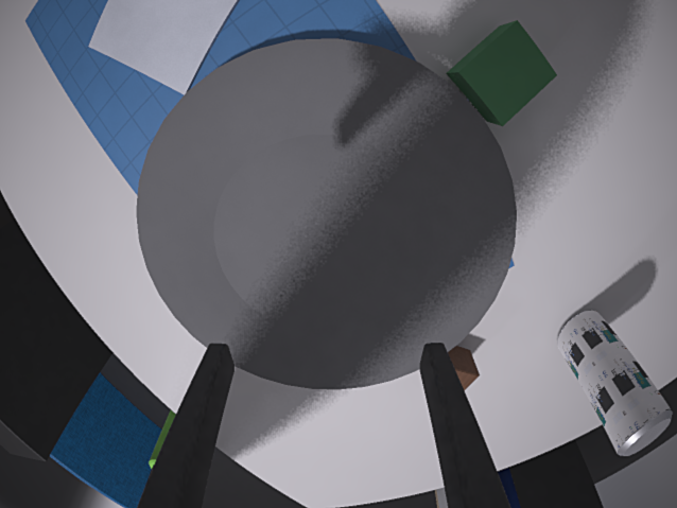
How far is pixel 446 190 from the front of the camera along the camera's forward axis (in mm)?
194

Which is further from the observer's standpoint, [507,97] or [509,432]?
[509,432]

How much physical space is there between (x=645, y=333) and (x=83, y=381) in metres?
1.516

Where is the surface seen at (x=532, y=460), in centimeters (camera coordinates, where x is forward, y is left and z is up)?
(159.6, -124.3, -132.7)

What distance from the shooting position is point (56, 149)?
0.189m

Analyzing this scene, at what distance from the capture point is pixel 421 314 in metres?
0.239

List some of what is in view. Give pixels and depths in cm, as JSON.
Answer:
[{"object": "plate", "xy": [326, 213], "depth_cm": 20.8}, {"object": "block", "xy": [502, 73], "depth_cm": 14.6}, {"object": "can", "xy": [613, 383], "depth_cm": 17.9}, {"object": "tile", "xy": [161, 36], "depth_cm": 15.3}]

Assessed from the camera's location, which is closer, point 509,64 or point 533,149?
point 509,64

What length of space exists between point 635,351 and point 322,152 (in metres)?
0.425

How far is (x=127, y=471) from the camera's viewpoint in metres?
1.300

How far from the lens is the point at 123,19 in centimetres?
14.5

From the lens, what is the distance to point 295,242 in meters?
0.218

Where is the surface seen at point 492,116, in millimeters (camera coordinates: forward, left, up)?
(160, -86, 77)

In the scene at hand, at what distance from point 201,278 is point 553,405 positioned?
41.1 cm

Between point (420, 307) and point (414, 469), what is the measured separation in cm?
29.8

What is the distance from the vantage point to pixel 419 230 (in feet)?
0.695

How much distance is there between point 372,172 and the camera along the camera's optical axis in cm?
19.5

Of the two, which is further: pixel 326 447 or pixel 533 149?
pixel 326 447
